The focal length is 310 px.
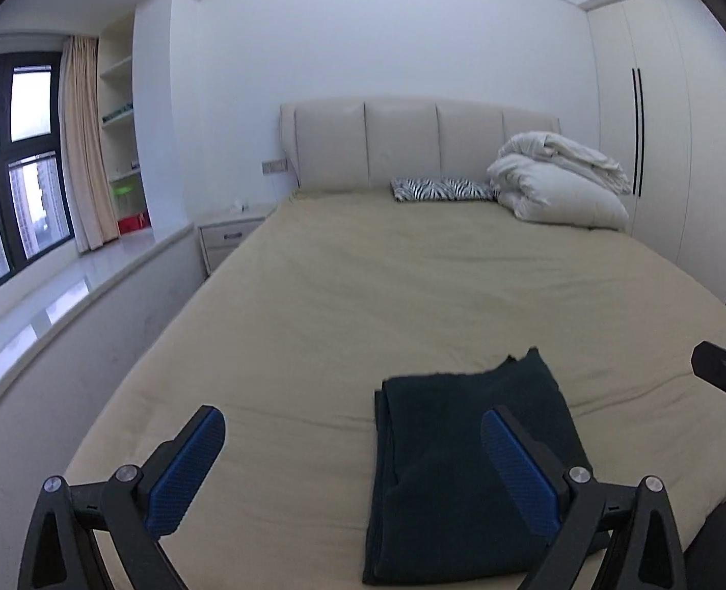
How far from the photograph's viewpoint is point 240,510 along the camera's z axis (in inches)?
8.66

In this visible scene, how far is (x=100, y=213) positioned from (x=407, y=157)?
253.2cm

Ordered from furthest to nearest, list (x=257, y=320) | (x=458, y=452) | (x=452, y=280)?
(x=452, y=280) → (x=257, y=320) → (x=458, y=452)

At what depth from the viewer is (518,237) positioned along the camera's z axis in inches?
38.74

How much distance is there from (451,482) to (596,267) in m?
0.861

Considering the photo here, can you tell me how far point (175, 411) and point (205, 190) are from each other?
2.268m

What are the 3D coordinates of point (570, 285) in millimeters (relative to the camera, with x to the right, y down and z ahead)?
(513, -32, 647)

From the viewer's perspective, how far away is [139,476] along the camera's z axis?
0.056 metres

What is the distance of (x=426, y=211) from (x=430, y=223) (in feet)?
0.760

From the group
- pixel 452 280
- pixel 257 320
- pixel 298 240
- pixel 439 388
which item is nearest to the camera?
pixel 439 388

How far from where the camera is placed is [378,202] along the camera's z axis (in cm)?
151.2

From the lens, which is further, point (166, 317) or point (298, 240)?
point (166, 317)

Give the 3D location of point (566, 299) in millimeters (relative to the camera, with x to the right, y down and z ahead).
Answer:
(452, 3, 584)

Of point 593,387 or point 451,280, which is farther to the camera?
point 451,280

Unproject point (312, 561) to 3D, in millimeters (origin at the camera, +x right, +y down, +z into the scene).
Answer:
(-39, 215, 181)

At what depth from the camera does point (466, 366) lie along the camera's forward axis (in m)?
0.415

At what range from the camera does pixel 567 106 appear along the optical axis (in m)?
1.659

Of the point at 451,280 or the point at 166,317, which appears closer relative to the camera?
the point at 451,280

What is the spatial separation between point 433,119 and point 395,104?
0.828 ft

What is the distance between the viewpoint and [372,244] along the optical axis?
2.982 feet

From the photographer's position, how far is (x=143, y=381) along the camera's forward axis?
0.368m

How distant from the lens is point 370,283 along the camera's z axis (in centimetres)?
67.0

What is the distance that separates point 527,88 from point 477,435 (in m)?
2.389
